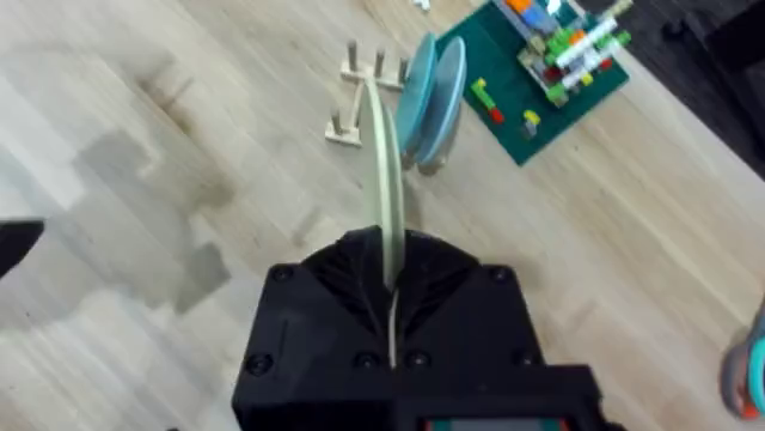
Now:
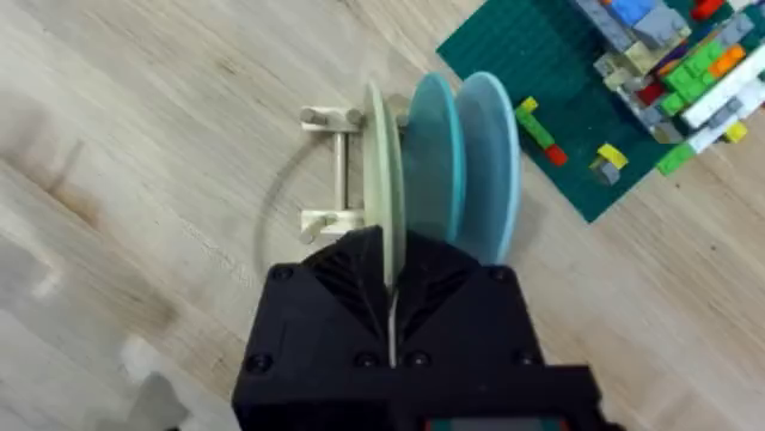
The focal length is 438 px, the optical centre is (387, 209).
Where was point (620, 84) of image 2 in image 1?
[530, 64]
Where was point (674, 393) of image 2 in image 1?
[582, 297]
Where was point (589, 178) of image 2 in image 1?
[518, 133]
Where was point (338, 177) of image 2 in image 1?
[356, 116]
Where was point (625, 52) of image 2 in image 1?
[530, 41]
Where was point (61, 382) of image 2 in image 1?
[134, 243]
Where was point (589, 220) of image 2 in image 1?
[520, 165]
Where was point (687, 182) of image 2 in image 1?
[582, 147]
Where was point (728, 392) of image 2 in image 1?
[620, 300]
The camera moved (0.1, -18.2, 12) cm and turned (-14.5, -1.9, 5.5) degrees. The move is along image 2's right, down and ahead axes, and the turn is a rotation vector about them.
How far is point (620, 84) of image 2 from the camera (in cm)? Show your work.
Match in image 1: (530, 64)
Lens distortion: small
Without the rotation = (530, 64) rotated by (14.5, 1.9, -5.5) degrees = (544, -93)
Disparity in y = -93 − 84 = -177 px
Pixels from centre = -93 − 209 = -302 px
Depth = (focal length × move down − pixels from centre × move ahead) ÷ disparity = (438 × (-18.2) − (-302) × 12) ÷ (-177) = (-7971.6 − (-3624)) ÷ (-177) = -4347.6 ÷ (-177) = 24.6 cm
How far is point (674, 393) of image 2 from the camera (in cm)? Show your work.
Match in image 1: (582, 297)
Lens distortion: small
Without the rotation = (582, 297) rotated by (14.5, 1.9, -5.5) degrees = (599, 166)
Disparity in y = 166 − 393 = -227 px
Pixels from centre = 166 − 209 = -43 px
Depth = (focal length × move down − pixels from centre × move ahead) ÷ disparity = (438 × (-18.2) − (-43) × 12) ÷ (-227) = (-7971.6 − (-516)) ÷ (-227) = -7455.6 ÷ (-227) = 32.8 cm
